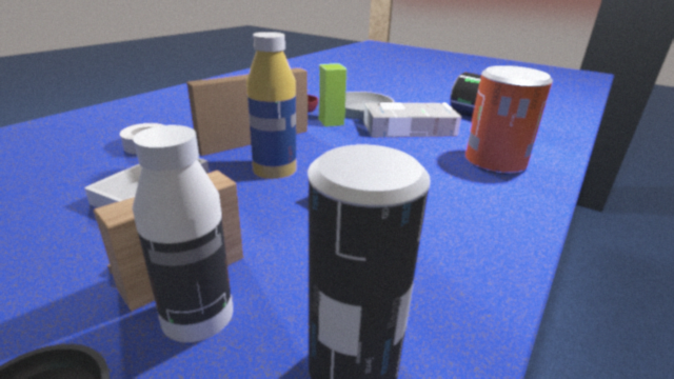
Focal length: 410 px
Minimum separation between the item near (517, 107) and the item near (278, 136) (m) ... 0.209 m
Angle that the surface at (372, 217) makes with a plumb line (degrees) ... 0 deg
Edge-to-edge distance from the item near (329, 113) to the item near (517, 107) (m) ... 0.180 m
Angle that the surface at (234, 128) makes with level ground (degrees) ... 90 deg
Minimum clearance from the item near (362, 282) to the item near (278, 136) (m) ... 0.223 m
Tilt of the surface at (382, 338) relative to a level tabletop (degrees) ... 90 deg
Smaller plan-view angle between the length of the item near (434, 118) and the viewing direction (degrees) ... 82 deg
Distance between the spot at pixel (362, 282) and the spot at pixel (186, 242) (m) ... 0.103 m
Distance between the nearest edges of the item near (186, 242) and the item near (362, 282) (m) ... 0.061 m
